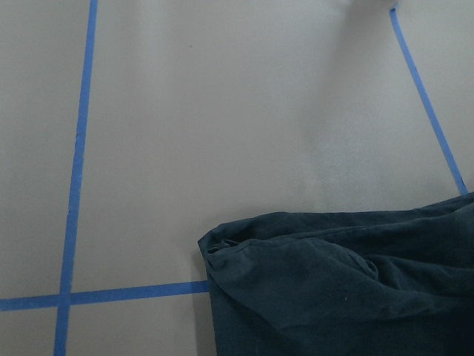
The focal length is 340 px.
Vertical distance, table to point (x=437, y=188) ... 0 cm.
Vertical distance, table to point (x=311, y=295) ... 3 cm.
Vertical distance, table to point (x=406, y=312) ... 2 cm.
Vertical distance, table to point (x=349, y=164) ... 0 cm.
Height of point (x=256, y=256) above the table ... 4 cm.
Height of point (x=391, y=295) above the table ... 3 cm.
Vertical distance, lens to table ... 32 cm.
